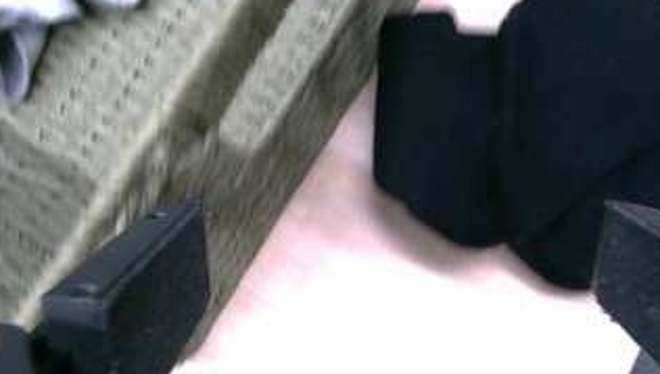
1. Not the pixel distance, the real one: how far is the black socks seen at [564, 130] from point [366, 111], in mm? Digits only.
93
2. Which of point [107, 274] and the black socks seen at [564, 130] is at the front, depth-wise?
point [107, 274]
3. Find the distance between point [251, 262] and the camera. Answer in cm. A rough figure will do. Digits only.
22
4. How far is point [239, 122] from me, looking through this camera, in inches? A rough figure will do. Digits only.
9
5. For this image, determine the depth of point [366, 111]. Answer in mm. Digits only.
228
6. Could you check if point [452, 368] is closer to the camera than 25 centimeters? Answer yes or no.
Yes
